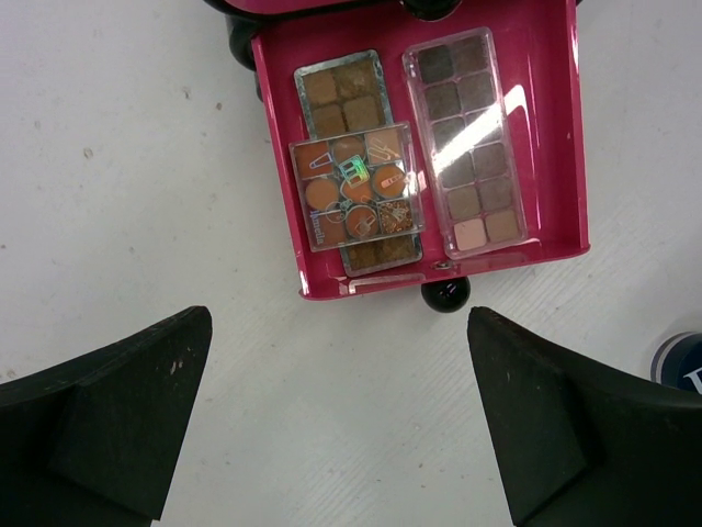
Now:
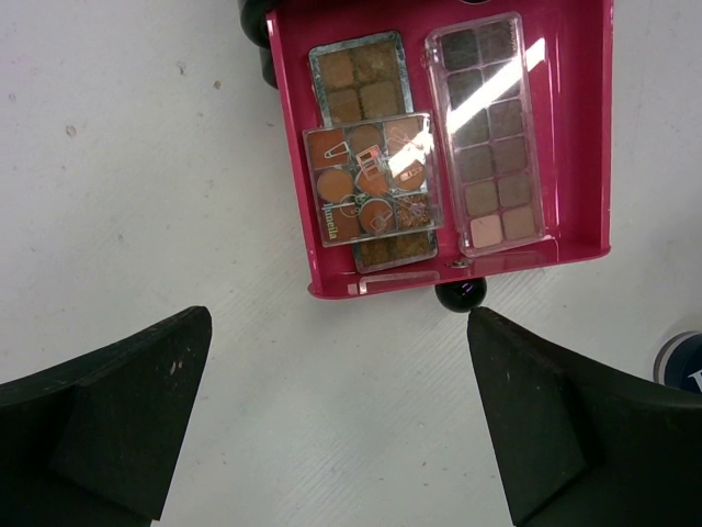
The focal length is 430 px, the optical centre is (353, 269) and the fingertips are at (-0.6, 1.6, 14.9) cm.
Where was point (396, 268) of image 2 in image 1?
[383, 271]
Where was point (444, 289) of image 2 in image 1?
[429, 290]
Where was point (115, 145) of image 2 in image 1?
[127, 164]
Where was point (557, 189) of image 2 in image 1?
[538, 193]
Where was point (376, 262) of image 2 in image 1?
[364, 266]
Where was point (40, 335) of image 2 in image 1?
[59, 341]
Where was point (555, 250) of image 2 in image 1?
[539, 251]
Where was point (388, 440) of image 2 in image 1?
[385, 442]
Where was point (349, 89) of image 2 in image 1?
[332, 104]
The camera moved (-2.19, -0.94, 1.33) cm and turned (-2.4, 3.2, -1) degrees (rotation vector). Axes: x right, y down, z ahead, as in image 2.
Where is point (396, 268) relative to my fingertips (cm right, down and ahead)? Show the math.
Match in image 1: (383, 271)
Lens distortion: small
Without the rotation = (383, 271) rotated by (2.4, -3.2, 1) degrees = (359, 253)
Shift in x = 359 - 396 = -37 px
Pixels from centre = 359 - 353 = 6 px
Depth = (focal length × move right - pixels from centre × move ahead) / shift = (430 × (-2.19) - 6 × 1.33) / (-37) = (-941.7 - 7.98) / (-37) = -949.68 / (-37) = 25.7 cm
Right of the camera = (x - centre x) × depth / focal length = (396 - 353) × 25.7 / 430 = 2.6 cm
Down from the camera = (y - centre y) × depth / focal length = (268 - 269) × 25.7 / 430 = -0.1 cm
From the fingertips = (right, down, depth) - fingertips = (2.6, -0.1, 25.7) - (-0.6, 1.6, 14.9) = (3.2, -1.7, 10.8) cm
If I closed now, would that point be between the fingertips? no
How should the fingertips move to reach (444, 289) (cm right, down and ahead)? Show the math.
Match in image 1: (429, 290)
Lens distortion: small
Without the rotation = (429, 290) rotated by (2.4, -3.2, 1) degrees = (404, 273)
Shift in x = 404 - 444 = -40 px
Pixels from centre = 404 - 353 = 51 px
Depth = (focal length × move right - pixels from centre × move ahead) / shift = (430 × (-2.19) - 51 × 1.33) / (-40) = (-941.7 - 67.83) / (-40) = -1009.53 / (-40) = 25.2 cm
Right of the camera = (x - centre x) × depth / focal length = (444 - 353) × 25.2 / 430 = 5.3 cm
Down from the camera = (y - centre y) × depth / focal length = (289 - 269) × 25.2 / 430 = 1.2 cm
From the fingertips = (right, down, depth) - fingertips = (5.3, 1.2, 25.2) - (-0.6, 1.6, 14.9) = (5.9, -0.4, 10.3) cm
If I closed now, would that point be between the fingertips? no
